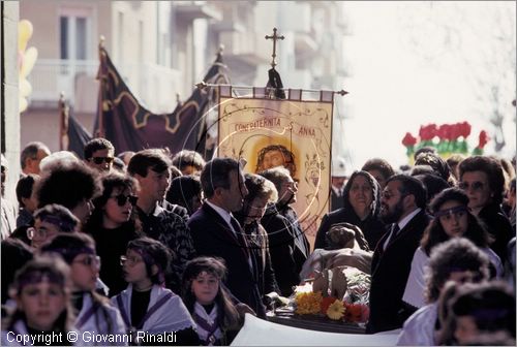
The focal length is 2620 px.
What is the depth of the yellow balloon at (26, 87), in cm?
2842.5
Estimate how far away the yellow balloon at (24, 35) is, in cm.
2843.3
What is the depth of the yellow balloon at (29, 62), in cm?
2911.3
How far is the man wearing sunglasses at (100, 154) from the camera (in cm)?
1746.5
